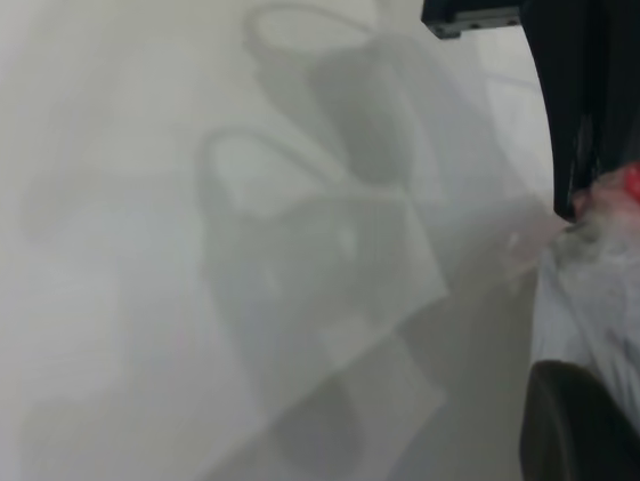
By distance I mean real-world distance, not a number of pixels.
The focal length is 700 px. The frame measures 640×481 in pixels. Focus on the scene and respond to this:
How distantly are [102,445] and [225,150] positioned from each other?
0.137 m

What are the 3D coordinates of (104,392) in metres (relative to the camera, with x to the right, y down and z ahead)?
(-0.072, 0.051, 0.234)

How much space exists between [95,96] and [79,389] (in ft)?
0.424

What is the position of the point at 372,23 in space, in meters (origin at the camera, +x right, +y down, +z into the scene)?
(0.030, -0.122, 0.398)

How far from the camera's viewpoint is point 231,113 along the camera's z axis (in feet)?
1.053

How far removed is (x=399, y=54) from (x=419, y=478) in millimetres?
235

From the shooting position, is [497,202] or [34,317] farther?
[497,202]

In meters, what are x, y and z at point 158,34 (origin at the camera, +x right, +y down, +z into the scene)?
(-0.076, -0.096, 0.331)

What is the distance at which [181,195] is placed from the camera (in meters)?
0.286

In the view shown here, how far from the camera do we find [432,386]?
279 mm

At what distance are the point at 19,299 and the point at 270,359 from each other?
0.090 meters

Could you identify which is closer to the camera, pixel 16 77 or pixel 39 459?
pixel 39 459

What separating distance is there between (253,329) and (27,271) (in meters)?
0.082

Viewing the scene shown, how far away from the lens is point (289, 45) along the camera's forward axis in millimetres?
361

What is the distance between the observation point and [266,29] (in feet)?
1.185

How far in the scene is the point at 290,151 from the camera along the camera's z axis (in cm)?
32.2

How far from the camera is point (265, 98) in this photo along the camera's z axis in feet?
1.096

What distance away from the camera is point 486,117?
0.390m

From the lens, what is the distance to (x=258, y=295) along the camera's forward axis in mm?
274

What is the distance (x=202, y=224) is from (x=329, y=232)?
0.055 m
